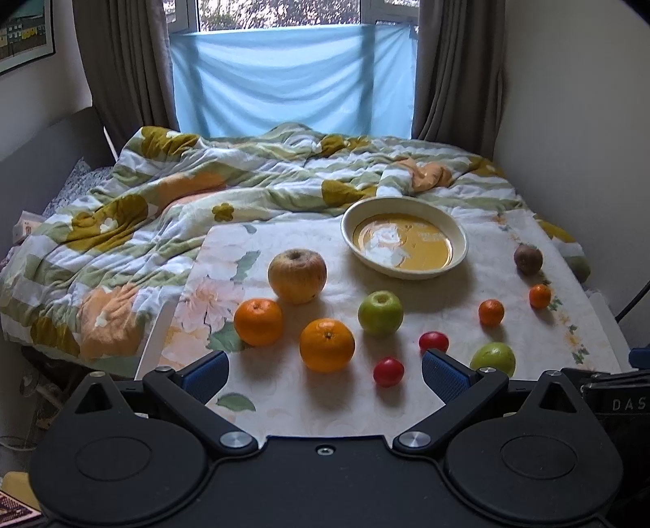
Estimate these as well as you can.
Is the oranges located up or down from the cream bowl near (404, 238), as seen in the picture? Down.
Is one of the oranges more than 40 millimeters wide from edge to edge? Return a boolean. True
Is the cream bowl near (404, 238) a place that the oranges reaches by moving closer to the camera or farther from the camera? Farther.
